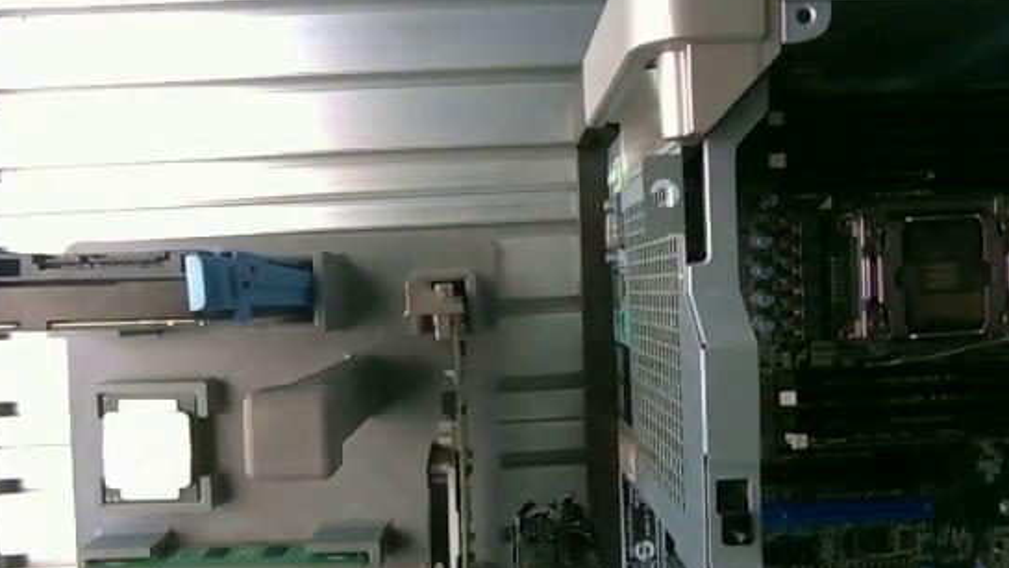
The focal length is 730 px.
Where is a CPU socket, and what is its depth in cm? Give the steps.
Position in the image: (937, 263)
Opposite edges: (934, 200), (934, 337)
Apparent span = 337 − 200 = 137 px
Actual span ≈ 6.9 cm
Depth = focal length × actual span / apparent span = 730 × 6.9 / 137 = 36.8 cm
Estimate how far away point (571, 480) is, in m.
0.382
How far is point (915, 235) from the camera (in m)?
0.361
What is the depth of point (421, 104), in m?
0.374
